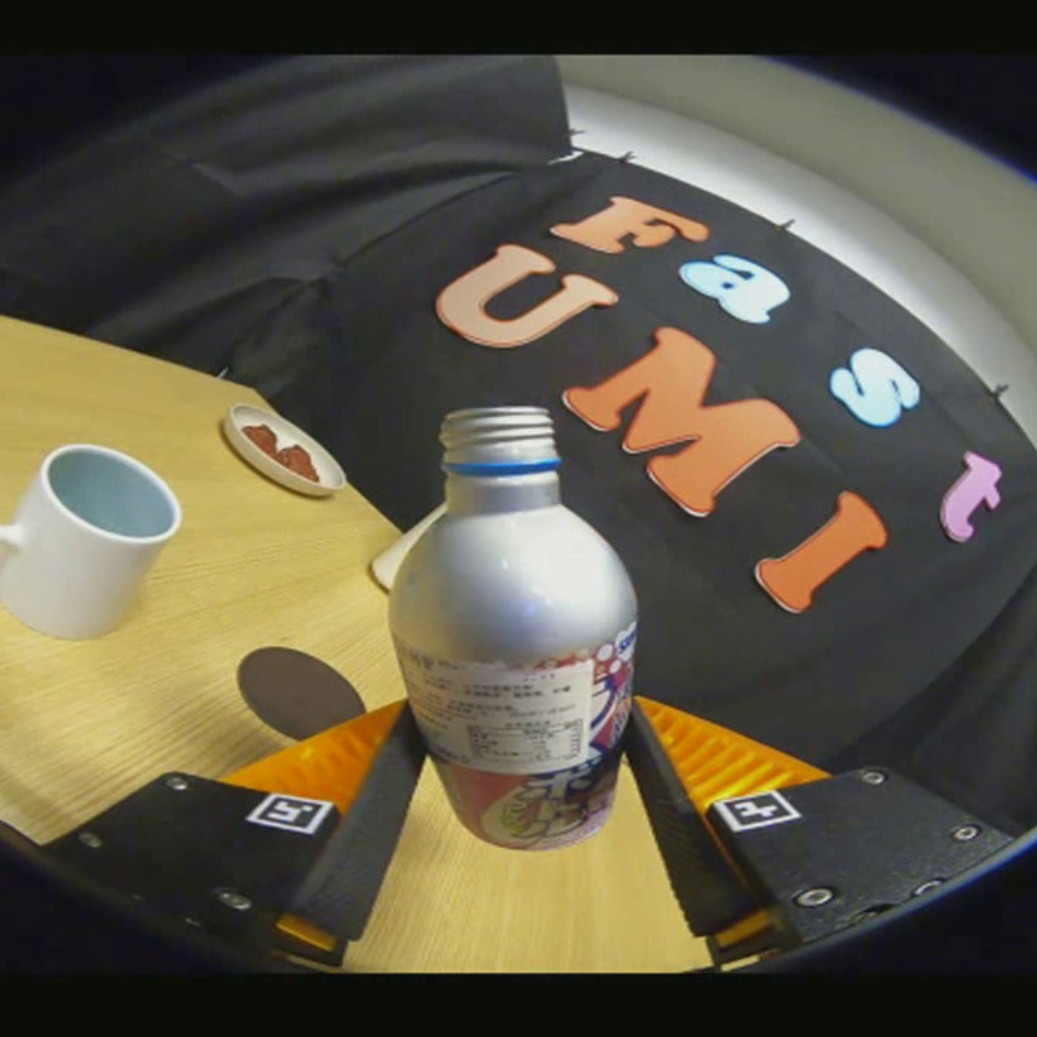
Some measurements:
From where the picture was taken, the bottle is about 3.9 inches away.
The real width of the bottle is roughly 2.3 inches.
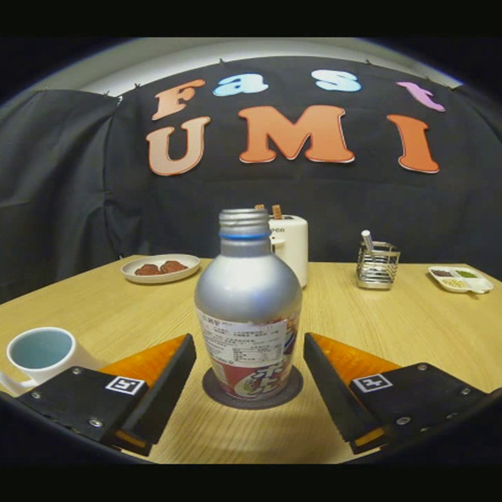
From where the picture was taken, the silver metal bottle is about 5.0 inches away.
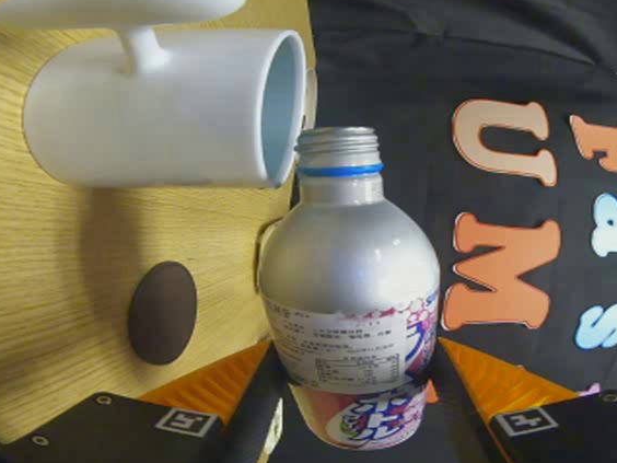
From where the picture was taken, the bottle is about 3.9 inches away.
